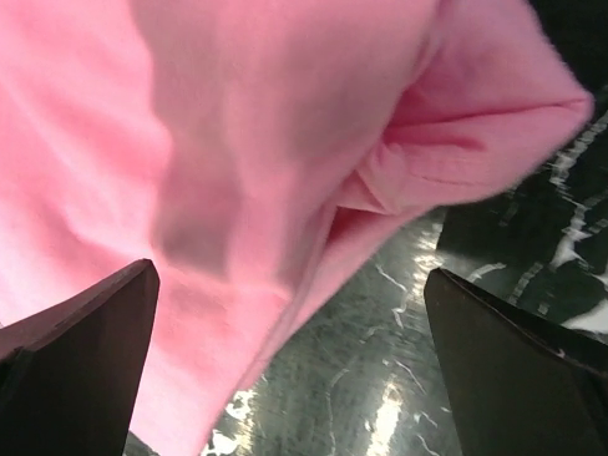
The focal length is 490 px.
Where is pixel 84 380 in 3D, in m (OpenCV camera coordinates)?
(-0.045, 0.031, 0.099)

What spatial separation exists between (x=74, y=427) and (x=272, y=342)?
8.2 centimetres

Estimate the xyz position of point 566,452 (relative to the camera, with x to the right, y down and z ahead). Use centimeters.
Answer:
(3.9, 3.3, 7.3)

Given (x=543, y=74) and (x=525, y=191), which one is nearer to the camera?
(x=543, y=74)

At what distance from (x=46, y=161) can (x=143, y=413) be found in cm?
10.5

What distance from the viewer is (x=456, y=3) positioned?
95 mm

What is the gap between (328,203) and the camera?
13.6cm

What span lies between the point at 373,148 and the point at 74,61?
0.08 metres

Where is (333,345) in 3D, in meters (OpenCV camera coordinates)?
(0.012, 0.047, 0.197)

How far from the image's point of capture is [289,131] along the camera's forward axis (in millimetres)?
110

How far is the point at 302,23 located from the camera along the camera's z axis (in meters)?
0.10

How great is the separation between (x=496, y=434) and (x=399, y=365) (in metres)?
0.09

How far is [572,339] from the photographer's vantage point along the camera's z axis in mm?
90

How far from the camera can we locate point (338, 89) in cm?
10.3

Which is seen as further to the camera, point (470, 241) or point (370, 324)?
point (370, 324)

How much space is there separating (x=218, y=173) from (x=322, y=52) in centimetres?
4.4

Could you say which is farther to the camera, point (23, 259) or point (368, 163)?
point (23, 259)

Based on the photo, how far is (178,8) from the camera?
10.3 centimetres

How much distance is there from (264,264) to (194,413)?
3.28 inches

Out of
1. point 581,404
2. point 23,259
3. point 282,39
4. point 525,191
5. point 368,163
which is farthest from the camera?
point 23,259

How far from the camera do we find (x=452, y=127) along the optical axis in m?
0.12

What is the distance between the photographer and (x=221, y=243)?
0.449 feet

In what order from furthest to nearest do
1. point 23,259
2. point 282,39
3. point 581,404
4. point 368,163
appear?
point 23,259, point 368,163, point 282,39, point 581,404
